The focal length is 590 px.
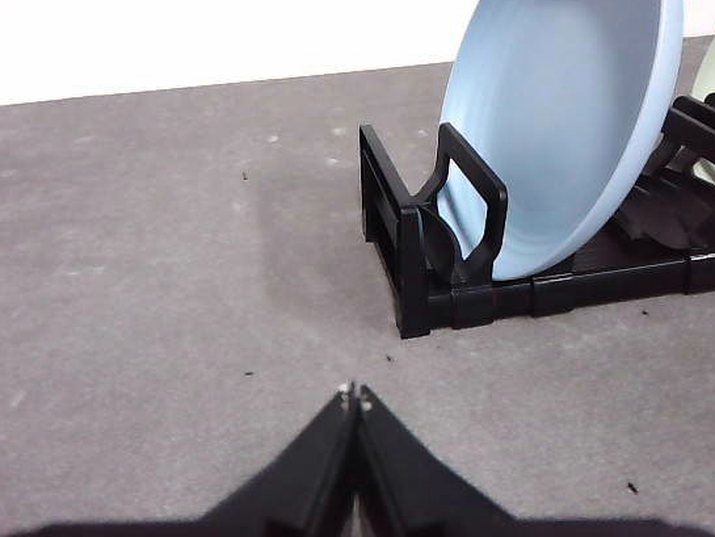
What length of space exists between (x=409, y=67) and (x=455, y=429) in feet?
1.972

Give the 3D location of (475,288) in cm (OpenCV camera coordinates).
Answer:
(6.4, 1.1, 32.5)

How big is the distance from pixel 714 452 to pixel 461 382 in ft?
0.364

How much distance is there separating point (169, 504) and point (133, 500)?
0.63 inches

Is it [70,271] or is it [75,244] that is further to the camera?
[75,244]

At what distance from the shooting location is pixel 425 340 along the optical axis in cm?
32.5

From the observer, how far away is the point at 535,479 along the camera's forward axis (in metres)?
0.247

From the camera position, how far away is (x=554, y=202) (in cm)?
32.3

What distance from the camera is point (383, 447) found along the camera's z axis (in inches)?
3.86

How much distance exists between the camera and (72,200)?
1.610 ft

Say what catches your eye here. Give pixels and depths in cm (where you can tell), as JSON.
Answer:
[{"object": "rack", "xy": [432, 252]}, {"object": "blue plate", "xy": [568, 116], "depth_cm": 32.6}]

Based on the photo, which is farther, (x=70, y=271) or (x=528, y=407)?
(x=70, y=271)

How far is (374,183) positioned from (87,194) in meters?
0.267

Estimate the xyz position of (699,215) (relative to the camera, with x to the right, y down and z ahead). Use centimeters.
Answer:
(21.2, -3.2, 37.3)

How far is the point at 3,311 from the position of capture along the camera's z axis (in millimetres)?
365

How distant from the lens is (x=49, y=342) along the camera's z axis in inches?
13.30

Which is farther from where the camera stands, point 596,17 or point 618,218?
point 618,218

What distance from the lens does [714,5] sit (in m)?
0.821
